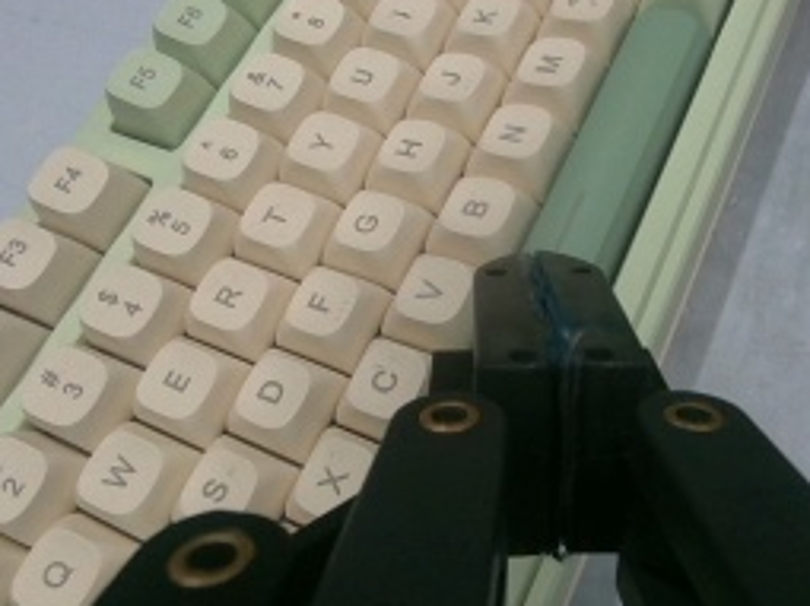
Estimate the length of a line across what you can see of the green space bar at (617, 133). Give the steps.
Actual size ~ 1.7 cm
Opposite edges: (586, 120), (665, 154)
Size in the image = sqrt((665 - 586)**2 + (154 - 120)**2) = 86 px
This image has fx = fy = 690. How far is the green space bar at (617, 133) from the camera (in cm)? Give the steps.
Depth = focal length * actual size / size in the image = 690 * 1.7 / 86 = 13.6 cm
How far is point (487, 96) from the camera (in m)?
0.145
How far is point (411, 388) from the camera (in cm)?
11.9
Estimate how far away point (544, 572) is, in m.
0.113
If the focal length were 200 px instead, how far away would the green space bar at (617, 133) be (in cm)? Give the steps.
Depth = focal length * actual size / size in the image = 200 * 1.7 / 86 = 4.0 cm
